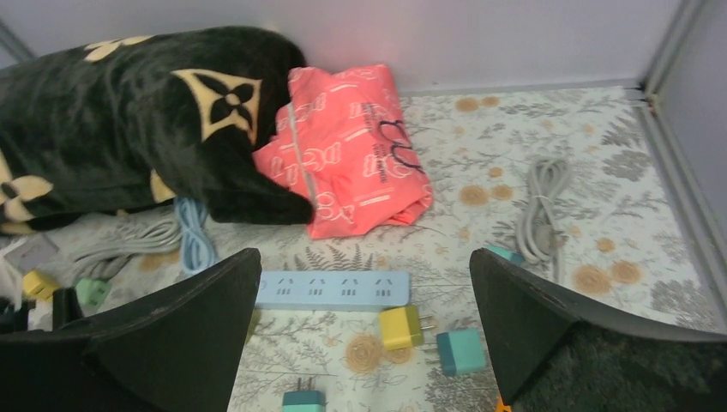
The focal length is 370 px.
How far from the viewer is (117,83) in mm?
495

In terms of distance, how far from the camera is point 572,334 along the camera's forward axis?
0.249 feet

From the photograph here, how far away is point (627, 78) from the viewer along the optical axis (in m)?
0.63

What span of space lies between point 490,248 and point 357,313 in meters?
0.18

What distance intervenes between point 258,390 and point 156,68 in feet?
1.41

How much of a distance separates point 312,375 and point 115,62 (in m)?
0.50

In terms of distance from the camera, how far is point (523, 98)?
0.63m

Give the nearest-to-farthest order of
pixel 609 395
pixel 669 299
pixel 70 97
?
1. pixel 609 395
2. pixel 669 299
3. pixel 70 97

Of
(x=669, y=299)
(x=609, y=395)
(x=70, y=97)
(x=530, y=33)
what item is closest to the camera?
(x=609, y=395)

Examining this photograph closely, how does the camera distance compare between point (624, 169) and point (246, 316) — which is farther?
point (624, 169)

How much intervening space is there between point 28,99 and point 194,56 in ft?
0.82

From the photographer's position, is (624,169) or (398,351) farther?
(624,169)

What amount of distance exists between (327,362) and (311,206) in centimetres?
21.1

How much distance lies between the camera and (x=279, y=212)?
0.50m

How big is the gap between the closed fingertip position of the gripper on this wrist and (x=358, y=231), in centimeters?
36.2

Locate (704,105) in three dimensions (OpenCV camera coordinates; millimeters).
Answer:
(470, -147, 512)

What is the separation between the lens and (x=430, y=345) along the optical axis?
42.1cm

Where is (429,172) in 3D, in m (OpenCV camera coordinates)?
(0.097, -0.059, 0.572)

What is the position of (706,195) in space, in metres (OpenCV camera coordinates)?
(0.441, -0.020, 0.476)

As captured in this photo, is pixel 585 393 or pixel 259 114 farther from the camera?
pixel 259 114

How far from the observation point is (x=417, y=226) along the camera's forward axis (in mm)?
520

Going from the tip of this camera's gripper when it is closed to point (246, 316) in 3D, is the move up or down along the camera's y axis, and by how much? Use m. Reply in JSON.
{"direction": "down", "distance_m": 0.020}

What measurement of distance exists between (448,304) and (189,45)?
0.50m

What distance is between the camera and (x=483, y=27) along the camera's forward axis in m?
0.60

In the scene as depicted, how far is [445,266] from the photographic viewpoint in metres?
0.48

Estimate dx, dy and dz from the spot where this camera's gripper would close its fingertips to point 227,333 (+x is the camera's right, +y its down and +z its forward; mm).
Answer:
(-43, 20, -34)

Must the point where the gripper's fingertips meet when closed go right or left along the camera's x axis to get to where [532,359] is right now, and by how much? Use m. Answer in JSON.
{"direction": "right", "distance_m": 0.043}
